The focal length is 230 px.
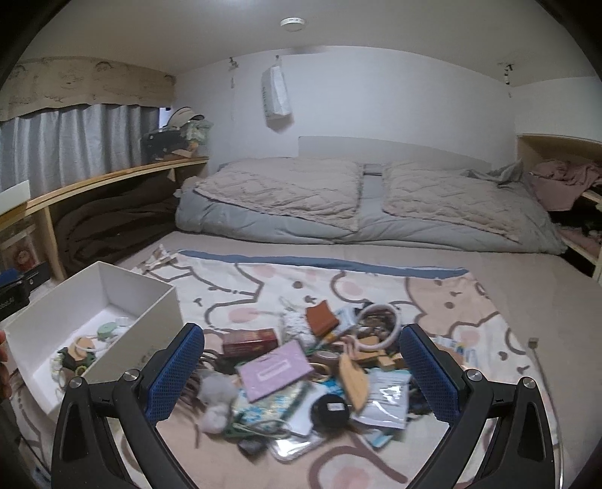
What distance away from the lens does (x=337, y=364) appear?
301mm

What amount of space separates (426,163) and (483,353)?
104.4cm

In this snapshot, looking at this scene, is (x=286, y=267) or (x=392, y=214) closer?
(x=286, y=267)

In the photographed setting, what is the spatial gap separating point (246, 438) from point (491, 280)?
743 mm

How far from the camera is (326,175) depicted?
96.6 cm

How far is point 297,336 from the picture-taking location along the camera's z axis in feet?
1.152

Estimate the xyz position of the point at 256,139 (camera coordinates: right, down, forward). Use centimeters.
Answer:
(-26.1, -66.5, 115.8)

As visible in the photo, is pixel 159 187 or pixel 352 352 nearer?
pixel 352 352

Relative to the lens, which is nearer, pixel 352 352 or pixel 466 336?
pixel 352 352

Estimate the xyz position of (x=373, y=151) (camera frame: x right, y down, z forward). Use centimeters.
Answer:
(37.0, -56.6, 108.7)

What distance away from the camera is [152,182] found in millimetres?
802

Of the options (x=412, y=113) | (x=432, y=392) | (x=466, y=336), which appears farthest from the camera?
(x=412, y=113)

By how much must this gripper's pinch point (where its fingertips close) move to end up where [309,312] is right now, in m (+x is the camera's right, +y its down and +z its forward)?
(0.011, 0.065, 0.305)

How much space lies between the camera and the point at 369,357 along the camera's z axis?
30.4cm

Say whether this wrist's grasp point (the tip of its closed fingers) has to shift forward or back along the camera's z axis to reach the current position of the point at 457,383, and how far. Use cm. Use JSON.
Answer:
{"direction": "back", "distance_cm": 7.0}

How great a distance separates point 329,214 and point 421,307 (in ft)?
1.653

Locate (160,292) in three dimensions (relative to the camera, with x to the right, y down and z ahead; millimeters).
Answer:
(-252, 59, 354)

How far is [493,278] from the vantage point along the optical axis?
553 millimetres

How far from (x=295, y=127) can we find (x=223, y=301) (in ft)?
3.324

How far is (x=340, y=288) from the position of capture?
20.46 inches

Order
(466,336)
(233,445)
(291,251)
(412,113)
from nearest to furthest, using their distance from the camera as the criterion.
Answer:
(233,445) → (466,336) → (291,251) → (412,113)

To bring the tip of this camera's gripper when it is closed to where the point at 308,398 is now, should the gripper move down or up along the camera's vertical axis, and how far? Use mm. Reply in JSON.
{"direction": "down", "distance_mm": 140}

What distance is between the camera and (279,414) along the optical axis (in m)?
0.223

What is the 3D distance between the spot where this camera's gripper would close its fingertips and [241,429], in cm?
18.8

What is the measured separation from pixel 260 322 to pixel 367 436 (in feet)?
0.931

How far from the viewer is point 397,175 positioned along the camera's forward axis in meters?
0.917

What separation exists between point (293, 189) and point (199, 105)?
916 mm
